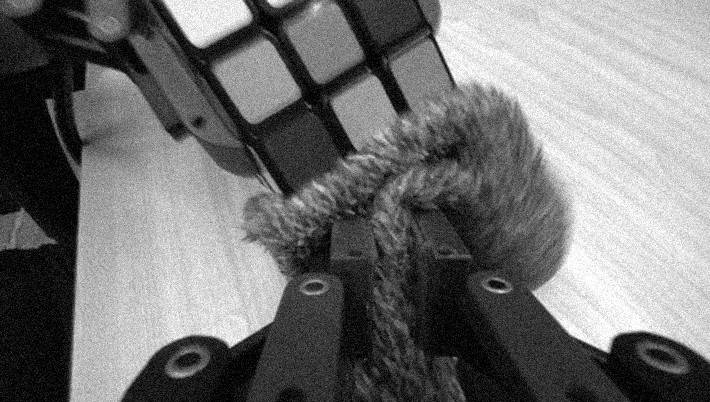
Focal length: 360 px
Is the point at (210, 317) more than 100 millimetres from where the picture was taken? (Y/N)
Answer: Y
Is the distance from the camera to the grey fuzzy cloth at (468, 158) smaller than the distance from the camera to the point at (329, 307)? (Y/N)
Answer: N
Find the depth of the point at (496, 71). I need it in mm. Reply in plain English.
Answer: The depth at the point at (496, 71) is 302 millimetres.
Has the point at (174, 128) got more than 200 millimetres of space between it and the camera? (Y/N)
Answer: N
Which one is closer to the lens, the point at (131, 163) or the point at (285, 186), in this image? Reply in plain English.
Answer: Looking at the point at (131, 163) and the point at (285, 186), the camera sits closer to the point at (285, 186).
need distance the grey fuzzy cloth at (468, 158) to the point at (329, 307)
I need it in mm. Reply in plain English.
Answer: The distance separating the grey fuzzy cloth at (468, 158) and the point at (329, 307) is roughly 54 millimetres.
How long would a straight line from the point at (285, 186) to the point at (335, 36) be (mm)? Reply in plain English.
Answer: Measured point to point, the point at (285, 186) and the point at (335, 36) are 50 millimetres apart.
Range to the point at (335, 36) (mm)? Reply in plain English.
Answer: In this image, the depth of the point at (335, 36) is roughly 114 millimetres.
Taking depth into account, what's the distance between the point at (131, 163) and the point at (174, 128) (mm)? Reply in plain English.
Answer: The actual distance between the point at (131, 163) and the point at (174, 128) is close to 207 millimetres.
